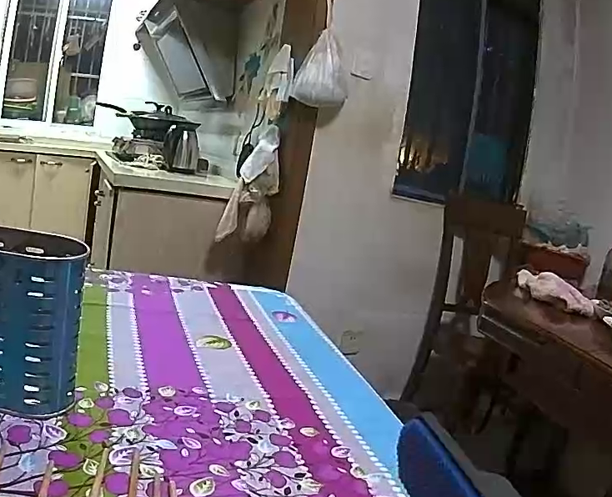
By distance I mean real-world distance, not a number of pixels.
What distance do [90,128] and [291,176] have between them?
2.323m

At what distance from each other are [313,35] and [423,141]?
618 mm

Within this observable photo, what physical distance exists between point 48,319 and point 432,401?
1.900m

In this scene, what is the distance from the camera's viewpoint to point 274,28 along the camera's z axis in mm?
1946

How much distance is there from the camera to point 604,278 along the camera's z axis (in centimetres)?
182.3

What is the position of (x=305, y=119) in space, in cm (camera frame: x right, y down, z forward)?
(0.9, -42.5, 166.4)

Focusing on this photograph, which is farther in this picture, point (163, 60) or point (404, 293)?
point (163, 60)

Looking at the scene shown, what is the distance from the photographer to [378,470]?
0.419 m

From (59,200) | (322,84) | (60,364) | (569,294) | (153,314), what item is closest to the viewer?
(60,364)

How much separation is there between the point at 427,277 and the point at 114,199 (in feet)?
4.078

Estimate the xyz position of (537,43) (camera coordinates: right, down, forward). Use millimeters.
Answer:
(1178, -989, 2184)

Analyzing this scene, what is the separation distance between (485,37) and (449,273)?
40.65 inches

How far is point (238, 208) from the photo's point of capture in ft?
5.772

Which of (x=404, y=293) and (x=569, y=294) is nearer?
(x=569, y=294)

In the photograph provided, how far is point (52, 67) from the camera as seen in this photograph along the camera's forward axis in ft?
10.338

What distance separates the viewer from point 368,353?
1993 millimetres

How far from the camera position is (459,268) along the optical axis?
2037 mm

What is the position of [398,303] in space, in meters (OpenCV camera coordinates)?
(0.368, 0.212, 1.997)

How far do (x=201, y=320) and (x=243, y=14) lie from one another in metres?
2.074

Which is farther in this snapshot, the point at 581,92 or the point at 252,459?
the point at 581,92

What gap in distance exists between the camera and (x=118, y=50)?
3.314 meters

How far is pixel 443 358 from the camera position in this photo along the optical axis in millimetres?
1992

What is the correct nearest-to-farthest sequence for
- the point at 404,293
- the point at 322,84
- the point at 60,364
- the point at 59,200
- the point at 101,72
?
the point at 60,364 → the point at 322,84 → the point at 404,293 → the point at 59,200 → the point at 101,72
